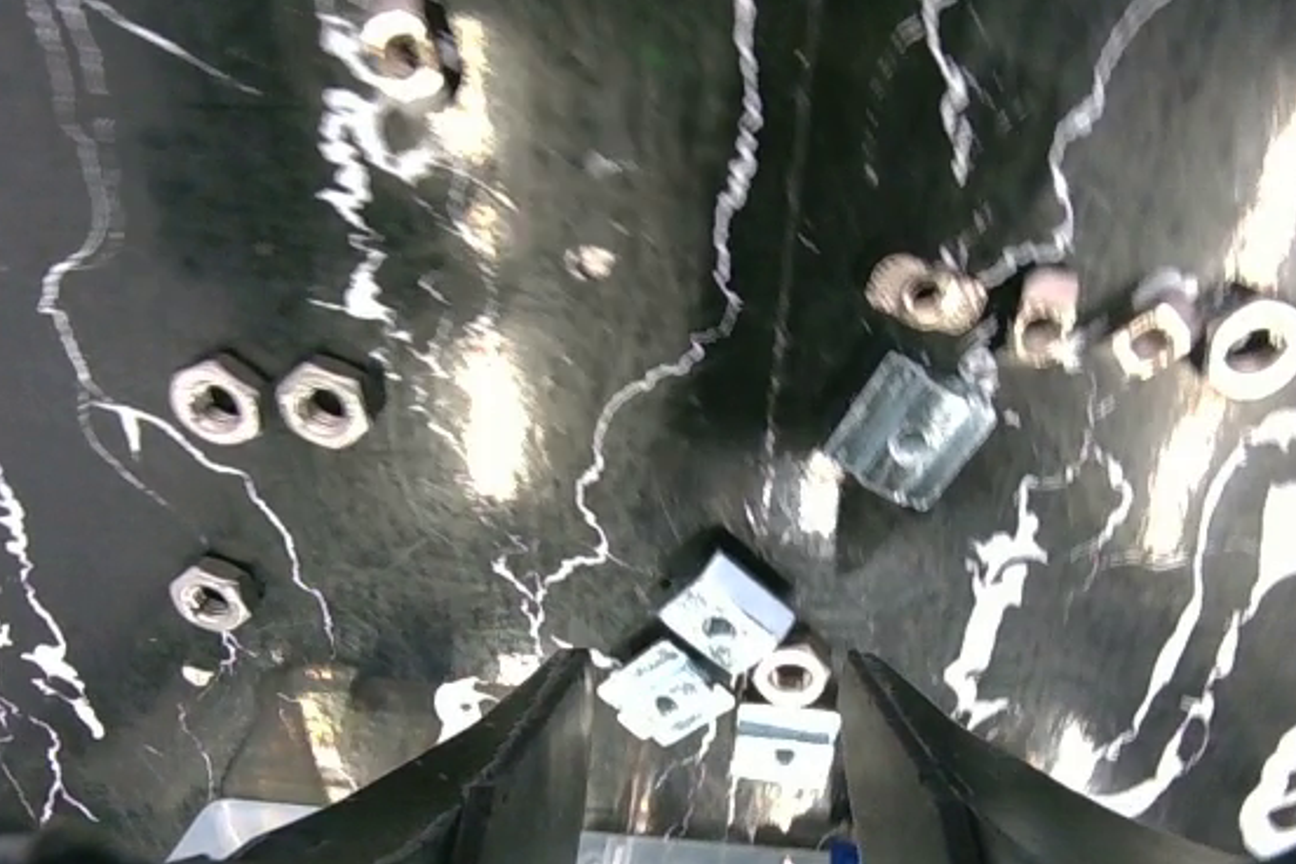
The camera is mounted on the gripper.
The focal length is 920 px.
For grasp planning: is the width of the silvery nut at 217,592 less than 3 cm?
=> Yes
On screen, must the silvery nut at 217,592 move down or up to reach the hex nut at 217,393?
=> Up
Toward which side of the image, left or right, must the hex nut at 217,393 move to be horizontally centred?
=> Right
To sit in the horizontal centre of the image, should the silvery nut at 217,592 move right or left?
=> Right
